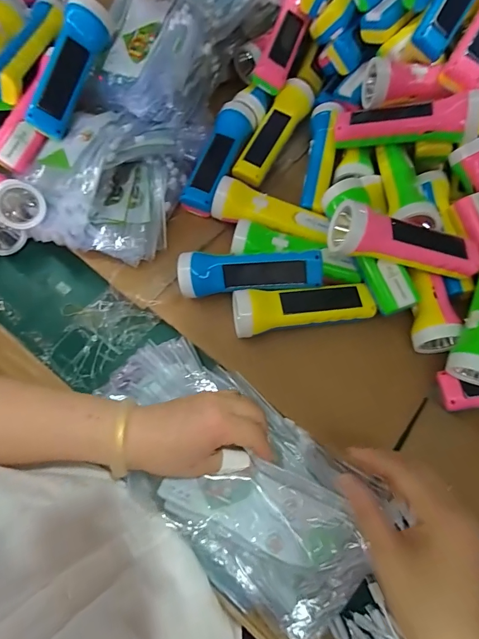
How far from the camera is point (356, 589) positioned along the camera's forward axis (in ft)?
1.142

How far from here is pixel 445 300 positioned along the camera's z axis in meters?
0.400

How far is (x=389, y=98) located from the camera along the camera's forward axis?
0.438m

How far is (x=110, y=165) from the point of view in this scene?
0.443 meters

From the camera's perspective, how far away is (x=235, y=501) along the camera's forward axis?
345 mm

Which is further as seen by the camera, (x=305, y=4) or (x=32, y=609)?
(x=305, y=4)

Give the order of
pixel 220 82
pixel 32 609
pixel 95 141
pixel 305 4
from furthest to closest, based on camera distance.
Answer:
1. pixel 220 82
2. pixel 305 4
3. pixel 95 141
4. pixel 32 609

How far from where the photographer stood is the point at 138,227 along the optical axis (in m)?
0.465

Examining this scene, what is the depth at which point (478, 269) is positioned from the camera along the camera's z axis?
37.8 cm

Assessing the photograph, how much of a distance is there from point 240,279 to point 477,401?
0.921 ft

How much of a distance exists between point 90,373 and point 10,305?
0.153 meters

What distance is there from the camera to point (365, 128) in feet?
1.462

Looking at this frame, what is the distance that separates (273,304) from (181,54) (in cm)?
32.8

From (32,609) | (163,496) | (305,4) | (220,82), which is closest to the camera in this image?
(32,609)

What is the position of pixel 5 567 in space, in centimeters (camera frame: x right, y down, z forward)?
(-12.7, 13.5, 20.0)

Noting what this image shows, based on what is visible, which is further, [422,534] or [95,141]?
[95,141]

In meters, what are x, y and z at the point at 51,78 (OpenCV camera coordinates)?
(-0.234, -0.299, 0.461)

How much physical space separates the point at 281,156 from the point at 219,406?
384 mm

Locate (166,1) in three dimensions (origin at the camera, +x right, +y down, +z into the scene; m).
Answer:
(-0.094, -0.410, 0.475)

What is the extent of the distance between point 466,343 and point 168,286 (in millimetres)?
340

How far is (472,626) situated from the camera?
7.70 inches

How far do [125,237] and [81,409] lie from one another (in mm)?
232
